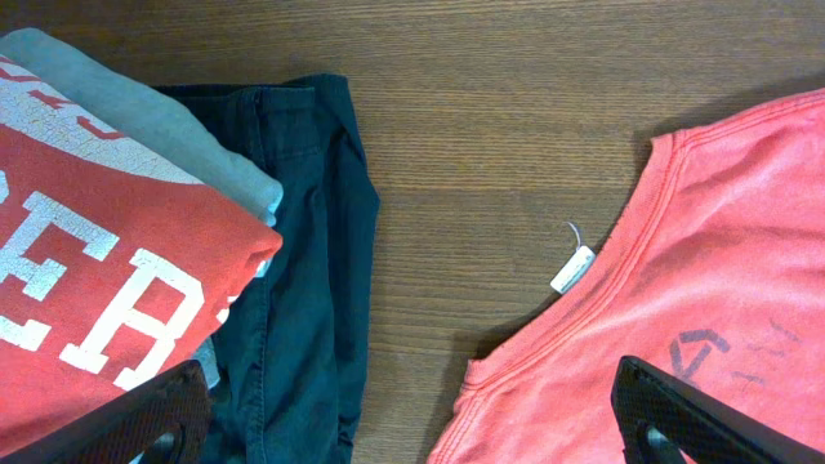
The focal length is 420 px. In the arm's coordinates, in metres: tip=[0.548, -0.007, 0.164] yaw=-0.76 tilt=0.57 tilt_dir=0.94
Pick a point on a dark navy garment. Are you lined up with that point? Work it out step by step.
Dark navy garment: at (290, 339)
Where the gripper would land: (434, 318)
Gap right in the picture ≈ -0.075 m
Gap up in the picture ≈ -0.009 m
Picture right, in the arm's axes = (cos(yaw), sin(yaw)) = (cos(-0.76), sin(-0.76)) = (0.725, -0.689)
Picture up, in the arm's axes = (-sin(yaw), cos(yaw)) = (0.689, 0.725)
Move = gap right * picture right + gap up * picture up = -0.075 * (0.725, -0.689) + (-0.009) * (0.689, 0.725) = (-0.061, 0.045) m
New position = tip + move = (0.548, -0.007) + (-0.061, 0.045) = (0.487, 0.038) m
Distance to move = sqrt((-0.061)^2 + 0.045^2) = 0.076 m
Lined up (within 0.02 m)? 0.076 >= 0.02, so no
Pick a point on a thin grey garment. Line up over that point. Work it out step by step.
Thin grey garment: at (130, 107)
Where the gripper would land: (434, 318)
Gap right in the picture ≈ -0.145 m
Gap up in the picture ≈ 0.103 m
Picture right, in the arm's axes = (cos(yaw), sin(yaw)) = (cos(-0.76), sin(-0.76)) = (0.725, -0.689)
Picture up, in the arm's axes = (-sin(yaw), cos(yaw)) = (0.689, 0.725)
Move = gap right * picture right + gap up * picture up = -0.145 * (0.725, -0.689) + 0.103 * (0.689, 0.725) = (-0.034, 0.175) m
New position = tip + move = (0.548, -0.007) + (-0.034, 0.175) = (0.514, 0.168) m
Distance to move = sqrt((-0.034)^2 + 0.175^2) = 0.178 m
Lined up already (within 0.02 m)? 0.178 >= 0.02, so no
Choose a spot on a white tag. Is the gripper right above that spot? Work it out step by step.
White tag: at (580, 262)
Where the gripper would land: (434, 318)
Gap right in the picture ≈ 0.089 m
Gap up in the picture ≈ 0.035 m
Picture right, in the arm's axes = (cos(yaw), sin(yaw)) = (cos(-0.76), sin(-0.76)) = (0.725, -0.689)
Picture up, in the arm's axes = (-sin(yaw), cos(yaw)) = (0.689, 0.725)
Move = gap right * picture right + gap up * picture up = 0.089 * (0.725, -0.689) + 0.035 * (0.689, 0.725) = (0.089, -0.036) m
New position = tip + move = (0.548, -0.007) + (0.089, -0.036) = (0.637, -0.043) m
Distance to move = sqrt(0.089^2 + (-0.036)^2) = 0.096 m
Lined up (within 0.02 m)? 0.096 >= 0.02, so no
